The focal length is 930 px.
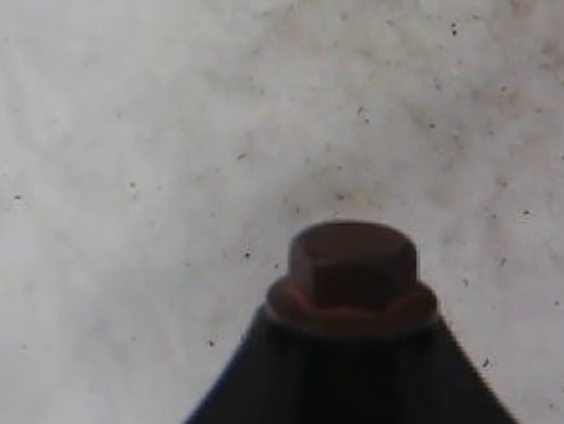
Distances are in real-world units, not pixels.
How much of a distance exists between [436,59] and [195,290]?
0.092 metres

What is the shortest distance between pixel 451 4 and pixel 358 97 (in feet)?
0.128

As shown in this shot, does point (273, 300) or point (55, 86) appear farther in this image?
point (55, 86)

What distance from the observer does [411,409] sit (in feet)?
0.306

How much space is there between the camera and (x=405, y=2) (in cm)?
26.2

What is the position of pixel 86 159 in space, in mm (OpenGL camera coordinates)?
(-53, 14, -256)

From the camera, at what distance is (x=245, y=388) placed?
9.5cm

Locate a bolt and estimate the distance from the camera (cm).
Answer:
(349, 269), 10.8 cm

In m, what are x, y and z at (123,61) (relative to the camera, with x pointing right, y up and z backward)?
(-0.044, 0.042, -0.259)

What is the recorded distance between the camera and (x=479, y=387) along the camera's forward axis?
9.4cm

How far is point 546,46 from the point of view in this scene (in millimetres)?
262

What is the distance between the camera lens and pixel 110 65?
10.18 inches

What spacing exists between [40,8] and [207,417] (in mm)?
195

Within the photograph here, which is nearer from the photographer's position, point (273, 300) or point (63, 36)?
point (273, 300)

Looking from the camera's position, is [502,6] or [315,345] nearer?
[315,345]

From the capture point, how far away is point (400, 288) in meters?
0.111

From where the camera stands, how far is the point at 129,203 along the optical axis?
0.255 meters

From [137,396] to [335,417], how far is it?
15.0 centimetres
